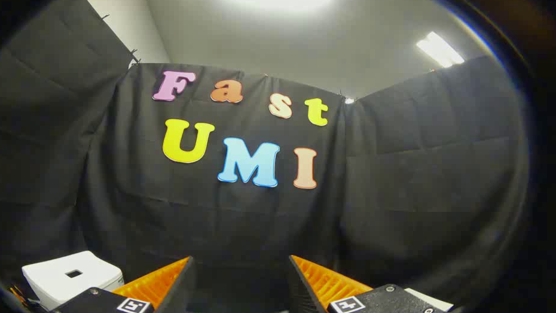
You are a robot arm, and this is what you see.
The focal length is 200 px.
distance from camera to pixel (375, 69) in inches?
approx. 100.7 in
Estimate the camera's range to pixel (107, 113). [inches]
approx. 39.2 in
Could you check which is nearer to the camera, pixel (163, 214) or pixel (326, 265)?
pixel (163, 214)
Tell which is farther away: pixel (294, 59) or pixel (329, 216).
pixel (294, 59)
